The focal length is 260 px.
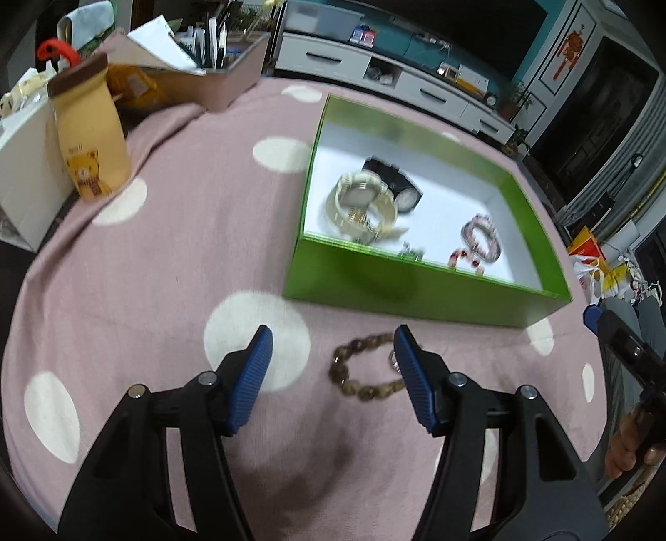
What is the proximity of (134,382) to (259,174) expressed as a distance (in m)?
0.215

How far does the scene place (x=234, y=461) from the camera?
111mm

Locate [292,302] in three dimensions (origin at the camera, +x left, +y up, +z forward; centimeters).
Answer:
(2.9, -2.7, 17.9)

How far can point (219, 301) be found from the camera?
0.163 meters

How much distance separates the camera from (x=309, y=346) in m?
0.166

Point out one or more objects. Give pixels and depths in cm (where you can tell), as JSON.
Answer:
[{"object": "brown bead bracelet", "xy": [369, 368]}, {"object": "green box", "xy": [415, 291], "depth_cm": 15.6}]

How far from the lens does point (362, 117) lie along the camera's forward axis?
0.816ft

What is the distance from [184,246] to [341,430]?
17.5 cm

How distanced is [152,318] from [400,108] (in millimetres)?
543

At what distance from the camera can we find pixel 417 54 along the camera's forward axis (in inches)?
56.62

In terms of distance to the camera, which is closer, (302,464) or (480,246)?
(302,464)

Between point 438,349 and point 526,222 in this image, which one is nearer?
point 438,349

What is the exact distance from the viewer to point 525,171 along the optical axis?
204.7 centimetres

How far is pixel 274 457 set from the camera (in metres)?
0.119

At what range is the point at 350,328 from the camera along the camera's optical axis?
0.180 metres

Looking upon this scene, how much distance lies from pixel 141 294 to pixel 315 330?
0.131m

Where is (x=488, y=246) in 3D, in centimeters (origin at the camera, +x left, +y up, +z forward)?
(-19.9, 2.2, 28.4)

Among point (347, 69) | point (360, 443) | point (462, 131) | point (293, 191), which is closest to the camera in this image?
point (360, 443)
